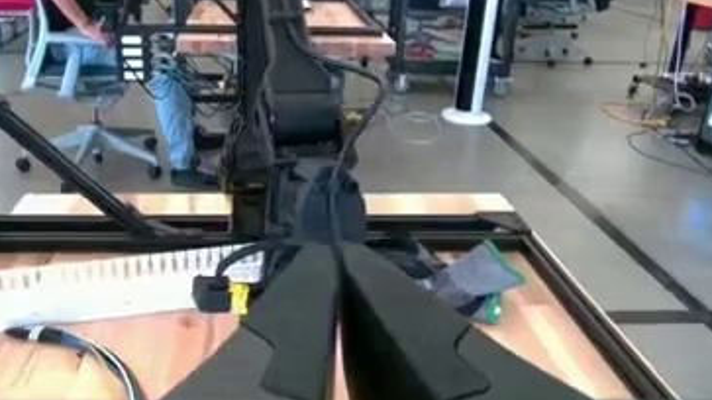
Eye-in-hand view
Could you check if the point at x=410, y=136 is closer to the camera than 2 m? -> No
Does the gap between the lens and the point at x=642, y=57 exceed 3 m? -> Yes
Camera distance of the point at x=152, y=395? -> 0.58 m
